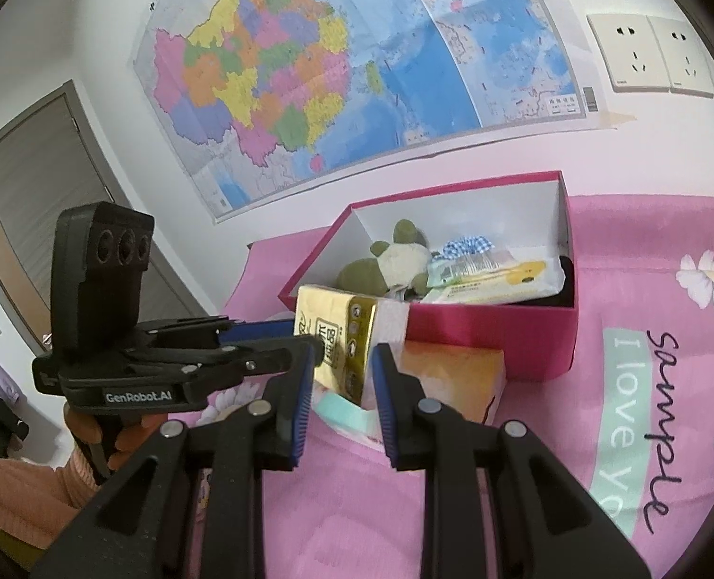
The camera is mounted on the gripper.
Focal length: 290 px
farther item, pixel (190, 256) vs the orange tissue pack at (452, 380): Pixel (190, 256)
pixel (231, 200) observed depth: 67.4 centimeters
distance from camera to pixel (507, 357): 19.1 centimeters
camera distance pixel (264, 86) minus pixel (269, 403): 29.8 centimeters
lens-to-pixel (270, 423) distance: 7.5 centimeters
camera range to pixel (446, 115): 29.2 centimeters
est. distance the orange tissue pack at (452, 380) to pixel (270, 423): 14.3 centimeters
